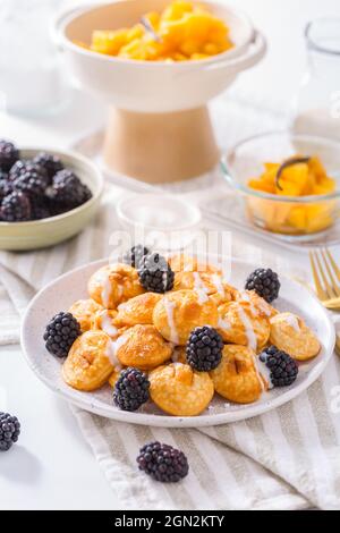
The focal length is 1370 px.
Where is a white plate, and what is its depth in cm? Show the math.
Pixel: (149, 409)
Edge pixels: (24, 348), (330, 355)
Size in pixels = sqrt((330 - 24)^2 + (355 - 348)^2) = 306 px
Actual size ≈ 20.5 cm
Distance from the camera = focal length * actual size / size in pixels = 1370 * 20.5 / 306 = 91.8 cm
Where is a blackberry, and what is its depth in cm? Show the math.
Pixel: (162, 462)
Edge pixels: (139, 453), (187, 472)
Size in pixels = sqrt((187 - 139)^2 + (472 - 453)^2) = 52 px
Actual size ≈ 3.1 cm
Distance from the camera = focal length * actual size / size in pixels = 1370 * 3.1 / 52 = 81.7 cm
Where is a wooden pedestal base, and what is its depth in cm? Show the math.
Pixel: (160, 144)
Edge pixels: (104, 144), (217, 146)
Size in pixels = sqrt((217 - 104)^2 + (146 - 144)^2) = 113 px
Actual size ≈ 9.8 cm
Distance from the camera = focal length * actual size / size in pixels = 1370 * 9.8 / 113 = 118.8 cm
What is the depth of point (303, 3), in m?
1.333
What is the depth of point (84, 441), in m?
0.869
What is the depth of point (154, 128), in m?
1.180
